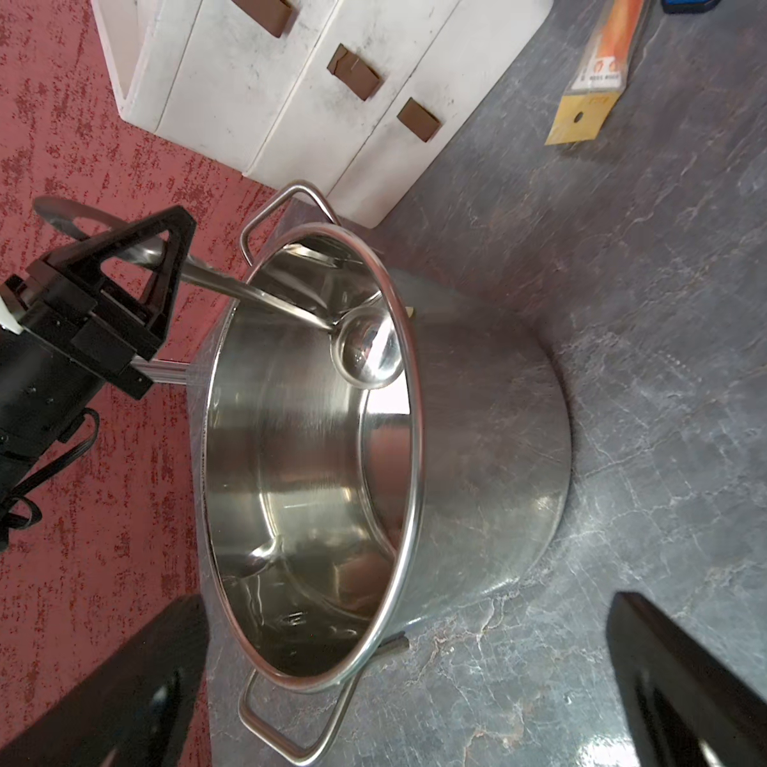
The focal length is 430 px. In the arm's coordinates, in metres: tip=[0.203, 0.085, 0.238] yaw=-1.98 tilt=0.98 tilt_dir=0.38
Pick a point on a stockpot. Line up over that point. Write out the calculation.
Stockpot: at (491, 465)
Spot straight below the gripper: (694, 519)
Gap right in the picture ≈ -0.064 m
Gap up in the picture ≈ 0.029 m
Picture right, in the arm's axes = (cos(yaw), sin(yaw)) = (cos(-1.98), sin(-1.98)) = (-0.398, -0.917)
Picture up, in the arm's axes = (-sin(yaw), cos(yaw)) = (0.917, -0.398)
Move = gap right × picture right + gap up × picture up = -0.064 × (-0.398, -0.917) + 0.029 × (0.917, -0.398) = (0.052, 0.047) m
New position = tip + move = (0.203, 0.085) + (0.052, 0.047) = (0.255, 0.132) m
Length of the move = √(0.052² + 0.047²) = 0.070 m
Lined up before the move (within 0.02 m)? 0.070 ≥ 0.02, so no
